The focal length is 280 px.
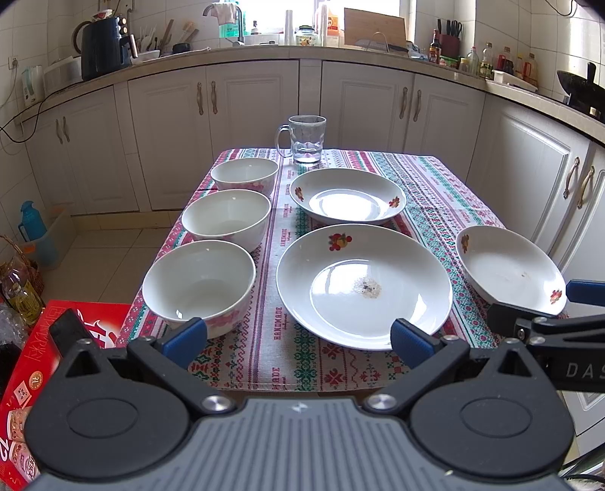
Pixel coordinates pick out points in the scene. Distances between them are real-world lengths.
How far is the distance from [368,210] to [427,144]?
0.927m

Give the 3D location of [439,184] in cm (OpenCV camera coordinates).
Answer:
(29.9, -15.1, 53.9)

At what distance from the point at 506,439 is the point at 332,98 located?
3.844 ft

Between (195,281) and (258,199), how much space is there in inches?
5.64

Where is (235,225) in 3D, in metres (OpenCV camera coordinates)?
(-0.088, -0.039, 0.377)

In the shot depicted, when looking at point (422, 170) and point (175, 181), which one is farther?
point (175, 181)

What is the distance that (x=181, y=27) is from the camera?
3.517 ft

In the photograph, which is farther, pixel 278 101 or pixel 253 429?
pixel 278 101

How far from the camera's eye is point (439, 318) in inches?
9.15

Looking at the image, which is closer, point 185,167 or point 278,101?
point 278,101

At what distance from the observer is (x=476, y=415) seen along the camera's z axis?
0.046m

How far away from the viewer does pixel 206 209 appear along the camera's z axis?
36.4 cm

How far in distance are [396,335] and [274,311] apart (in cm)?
17.5

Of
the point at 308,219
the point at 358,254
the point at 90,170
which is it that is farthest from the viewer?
the point at 90,170

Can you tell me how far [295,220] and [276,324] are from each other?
190mm

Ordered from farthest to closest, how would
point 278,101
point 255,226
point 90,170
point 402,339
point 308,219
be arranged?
point 90,170, point 278,101, point 308,219, point 255,226, point 402,339

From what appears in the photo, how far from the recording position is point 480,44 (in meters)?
0.917

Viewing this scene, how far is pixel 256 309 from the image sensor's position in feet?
0.926

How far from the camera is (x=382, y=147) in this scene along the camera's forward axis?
1.132 meters

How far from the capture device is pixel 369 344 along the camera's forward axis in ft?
0.767

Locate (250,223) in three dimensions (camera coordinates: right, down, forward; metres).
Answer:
(-0.067, -0.042, 0.374)

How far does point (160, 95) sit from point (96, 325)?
996 mm

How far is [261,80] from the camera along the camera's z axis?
0.945m
